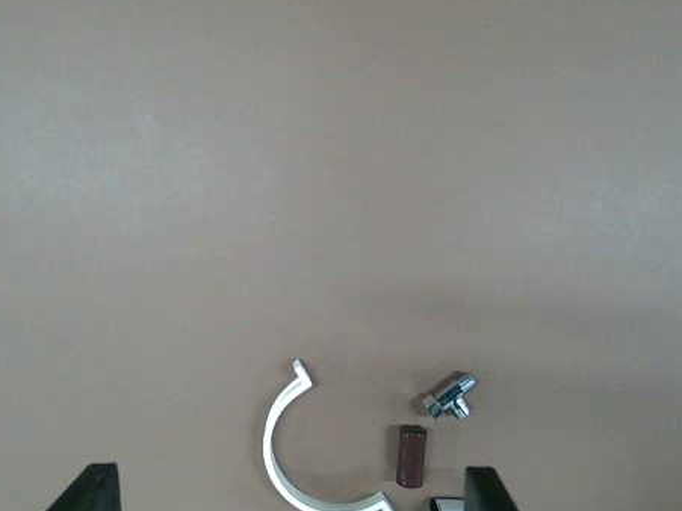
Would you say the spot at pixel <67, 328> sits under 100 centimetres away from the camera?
Yes
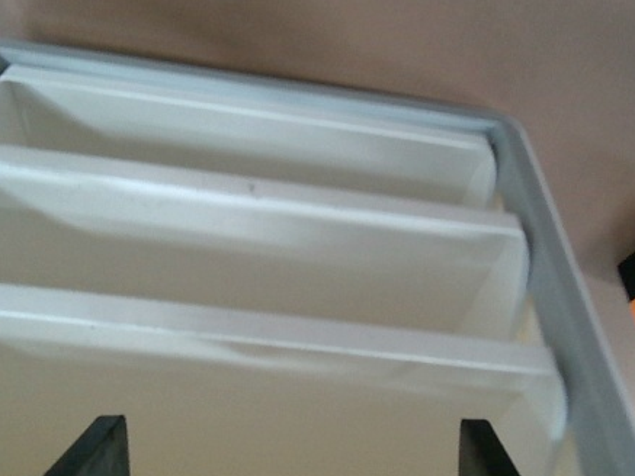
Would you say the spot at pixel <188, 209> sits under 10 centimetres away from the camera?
No
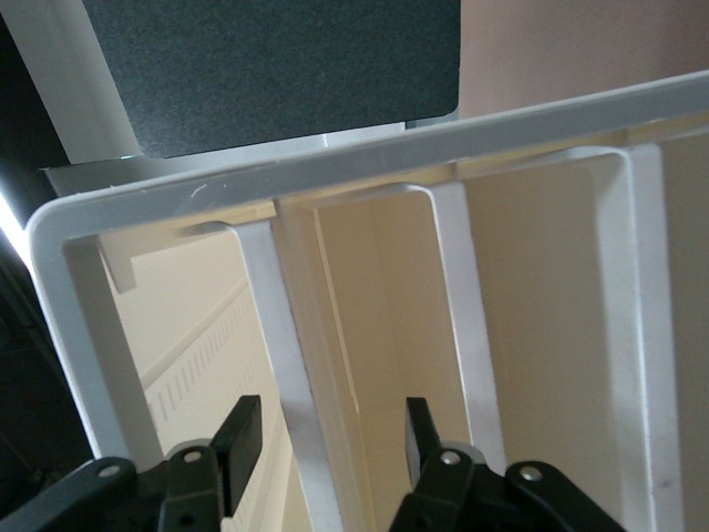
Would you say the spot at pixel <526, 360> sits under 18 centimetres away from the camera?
No
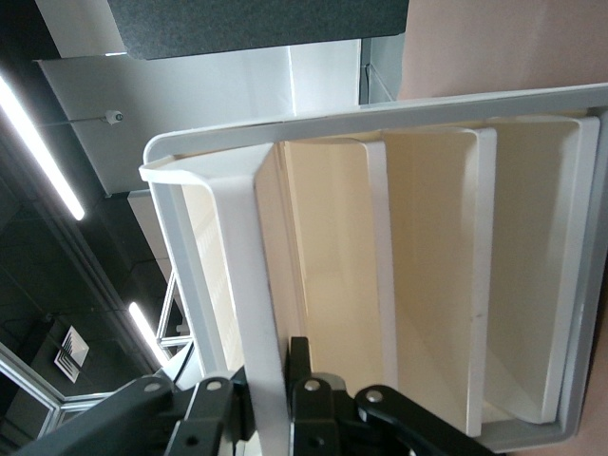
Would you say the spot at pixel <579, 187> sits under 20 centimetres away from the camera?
No
